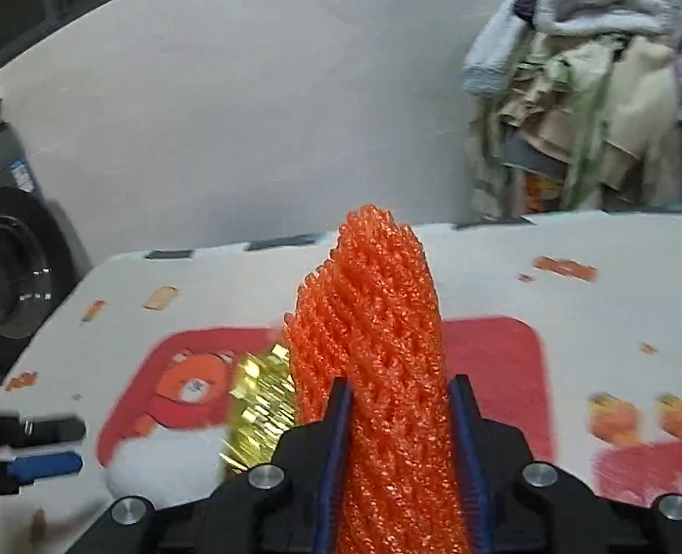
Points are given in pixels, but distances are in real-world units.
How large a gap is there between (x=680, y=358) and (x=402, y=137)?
0.965 meters

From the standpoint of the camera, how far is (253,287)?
0.505 meters

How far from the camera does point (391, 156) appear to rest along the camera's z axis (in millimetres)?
1151

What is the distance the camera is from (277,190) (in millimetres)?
1207

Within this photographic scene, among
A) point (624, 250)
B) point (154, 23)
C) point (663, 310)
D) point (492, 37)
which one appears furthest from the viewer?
point (154, 23)

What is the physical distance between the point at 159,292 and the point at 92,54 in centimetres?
85.5

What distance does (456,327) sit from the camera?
0.366 meters

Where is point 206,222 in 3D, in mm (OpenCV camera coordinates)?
(-390, -154, 1258)

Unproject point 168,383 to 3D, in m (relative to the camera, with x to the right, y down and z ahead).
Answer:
(-0.166, 0.100, 0.403)

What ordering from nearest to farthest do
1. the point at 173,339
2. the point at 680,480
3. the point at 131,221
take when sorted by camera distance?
the point at 680,480, the point at 173,339, the point at 131,221

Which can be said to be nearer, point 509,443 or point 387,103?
point 509,443

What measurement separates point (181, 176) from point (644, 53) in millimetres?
1121

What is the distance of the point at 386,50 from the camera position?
1003 mm

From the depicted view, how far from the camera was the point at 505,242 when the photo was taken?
17.63 inches

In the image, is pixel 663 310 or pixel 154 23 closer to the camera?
pixel 663 310

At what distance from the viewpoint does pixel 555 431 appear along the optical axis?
25.6 centimetres

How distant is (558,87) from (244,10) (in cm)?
75.1

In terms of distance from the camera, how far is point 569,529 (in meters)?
0.056

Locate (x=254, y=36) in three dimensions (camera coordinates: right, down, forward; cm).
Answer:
(-22.6, -58.2, 98.2)

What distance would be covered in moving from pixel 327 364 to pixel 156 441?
214 mm

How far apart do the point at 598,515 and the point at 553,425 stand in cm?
23.2

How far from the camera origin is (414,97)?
106.6 cm

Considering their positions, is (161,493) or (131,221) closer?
(161,493)
